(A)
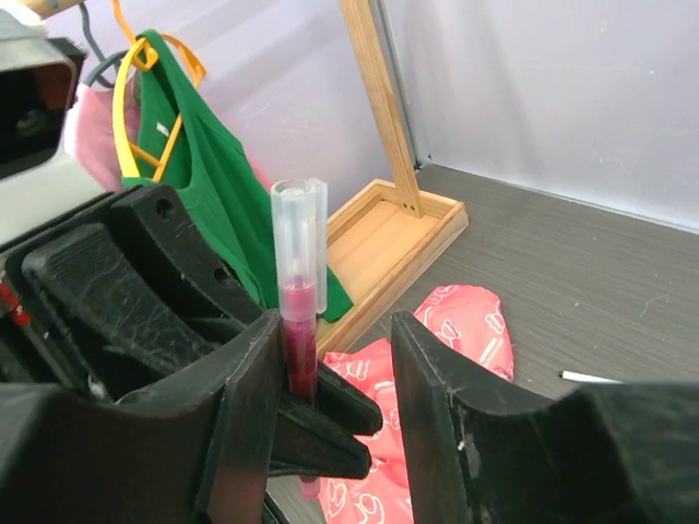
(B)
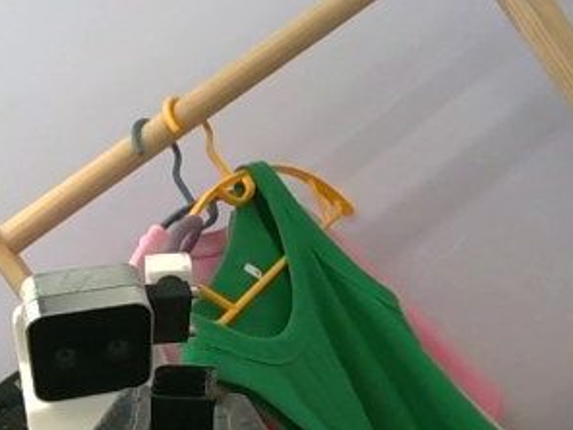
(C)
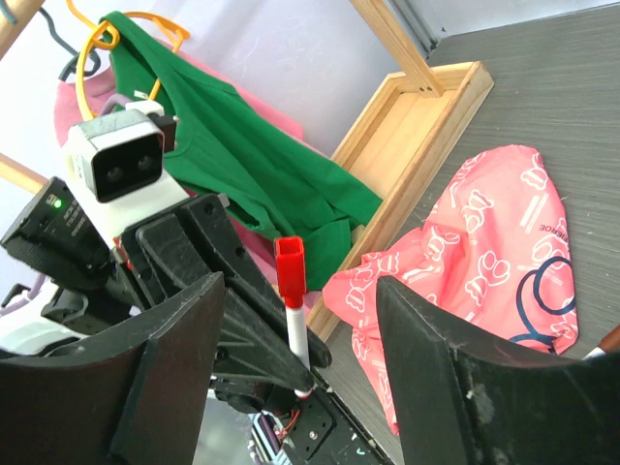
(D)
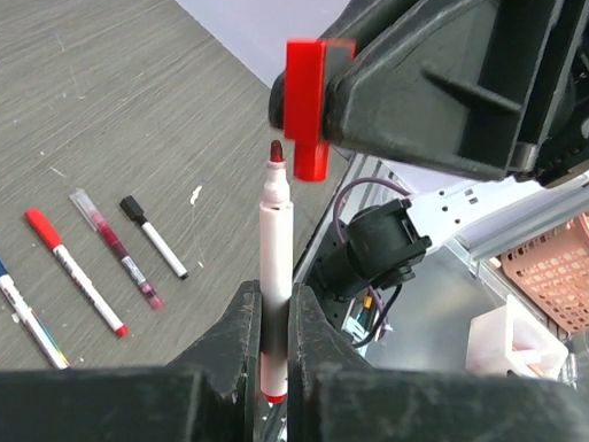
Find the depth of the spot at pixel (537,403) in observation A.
Maybe 72 mm.
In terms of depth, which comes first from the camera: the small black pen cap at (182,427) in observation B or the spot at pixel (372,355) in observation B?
Should be the small black pen cap at (182,427) in observation B.
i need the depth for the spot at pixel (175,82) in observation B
Estimated at 845 mm.
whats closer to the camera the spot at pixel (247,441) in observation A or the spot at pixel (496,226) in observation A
The spot at pixel (247,441) in observation A is nearer the lens.
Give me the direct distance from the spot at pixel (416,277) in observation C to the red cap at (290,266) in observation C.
My estimate is 331 mm.
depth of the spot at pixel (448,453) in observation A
About 73 mm from the camera.
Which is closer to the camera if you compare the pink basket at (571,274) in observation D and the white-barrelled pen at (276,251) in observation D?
The white-barrelled pen is nearer the lens.
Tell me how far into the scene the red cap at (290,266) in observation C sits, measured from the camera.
Looks like 158 mm.
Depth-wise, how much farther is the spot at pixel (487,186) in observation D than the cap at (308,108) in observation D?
Just about 369 mm.
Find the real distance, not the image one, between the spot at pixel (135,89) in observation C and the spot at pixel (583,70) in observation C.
The distance is about 615 mm.
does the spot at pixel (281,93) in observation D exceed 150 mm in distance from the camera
No
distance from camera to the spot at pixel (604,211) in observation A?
It's roughly 739 mm from the lens.
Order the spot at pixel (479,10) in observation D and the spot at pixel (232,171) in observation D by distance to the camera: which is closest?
The closer one is the spot at pixel (479,10) in observation D.
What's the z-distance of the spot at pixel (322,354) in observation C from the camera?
Its depth is about 199 mm.
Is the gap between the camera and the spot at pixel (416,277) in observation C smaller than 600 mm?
Yes
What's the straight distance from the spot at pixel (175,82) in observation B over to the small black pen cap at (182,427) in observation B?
About 746 mm apart.
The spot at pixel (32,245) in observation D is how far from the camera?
About 392 mm from the camera.
